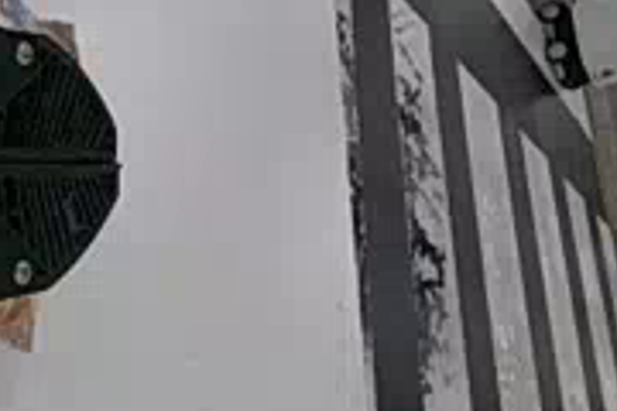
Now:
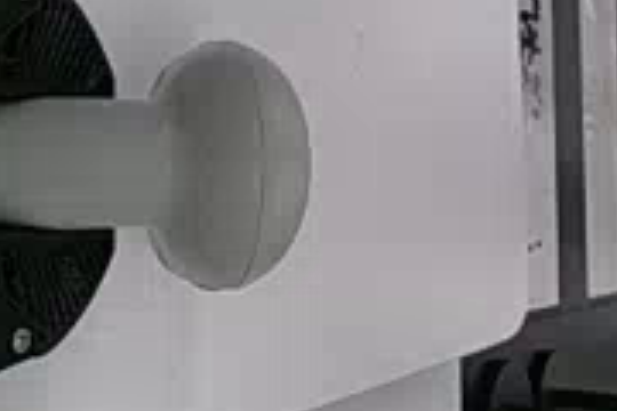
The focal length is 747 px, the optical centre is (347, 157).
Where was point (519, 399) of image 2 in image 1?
out of view
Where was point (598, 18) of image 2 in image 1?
[502, 275]
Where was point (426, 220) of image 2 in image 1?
out of view
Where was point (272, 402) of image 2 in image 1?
out of view
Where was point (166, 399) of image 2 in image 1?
out of view
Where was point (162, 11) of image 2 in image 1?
out of view
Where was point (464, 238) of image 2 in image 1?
out of view
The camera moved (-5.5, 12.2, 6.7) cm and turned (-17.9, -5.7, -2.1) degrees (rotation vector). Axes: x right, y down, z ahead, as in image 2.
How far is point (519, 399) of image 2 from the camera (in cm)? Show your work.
Match in image 1: out of view, so can't triangulate
Estimated depth ~ 226.3 cm
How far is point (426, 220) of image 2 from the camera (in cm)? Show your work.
Match in image 1: out of view, so can't triangulate
Estimated depth ~ 43.4 cm
